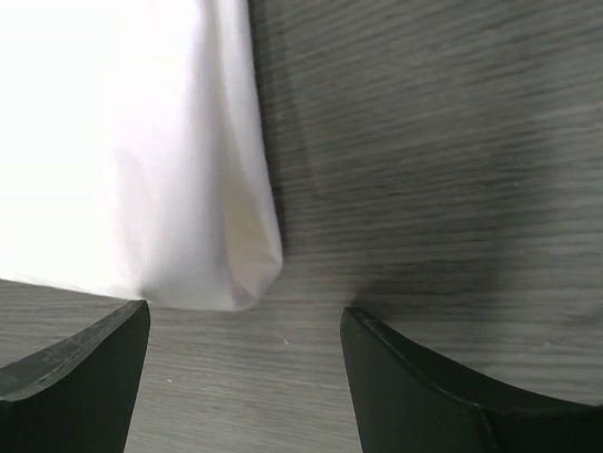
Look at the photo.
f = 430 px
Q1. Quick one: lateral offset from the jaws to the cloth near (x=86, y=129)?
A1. 6.1 cm to the left

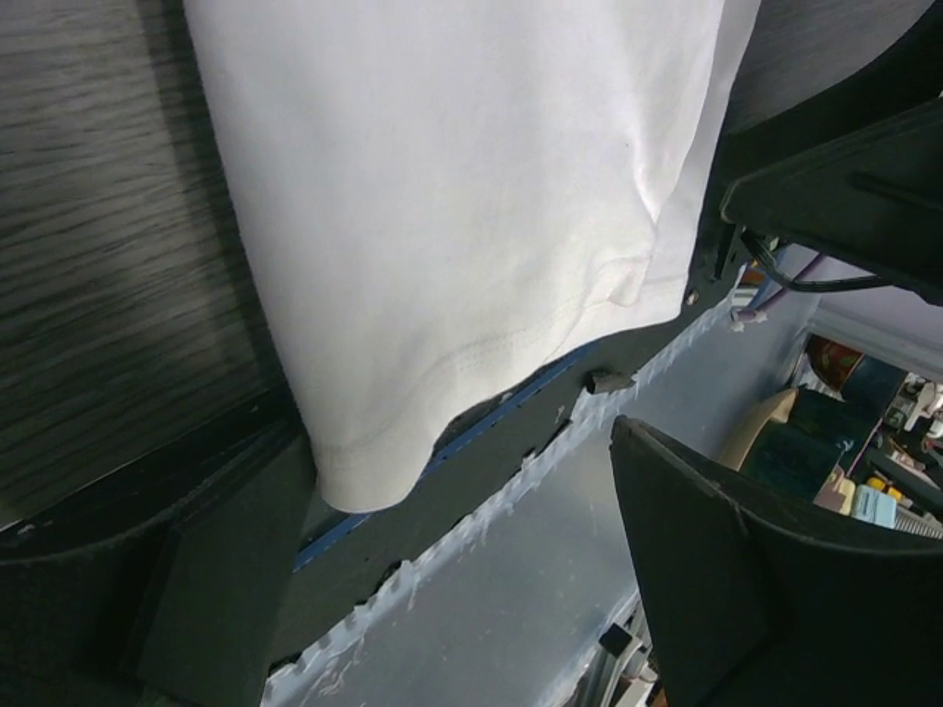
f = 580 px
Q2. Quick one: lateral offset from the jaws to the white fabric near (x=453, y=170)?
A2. 0.1 cm to the left

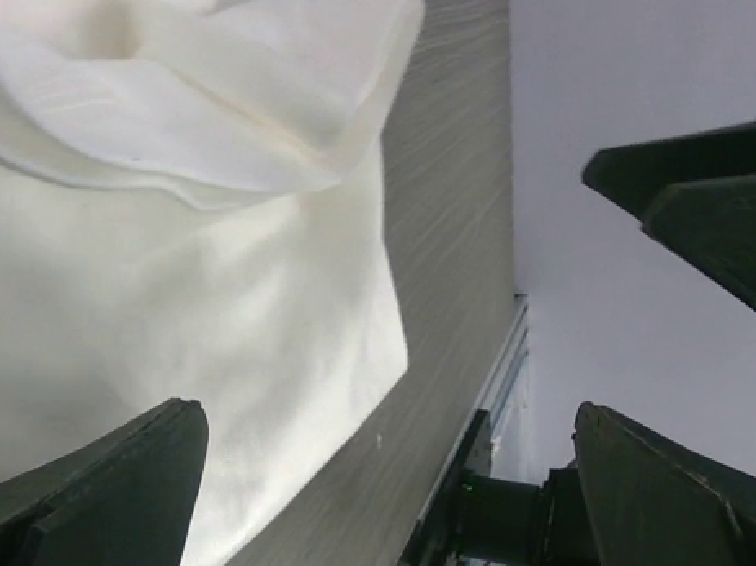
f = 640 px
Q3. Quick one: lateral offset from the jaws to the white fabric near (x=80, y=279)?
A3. 7.7 cm to the left

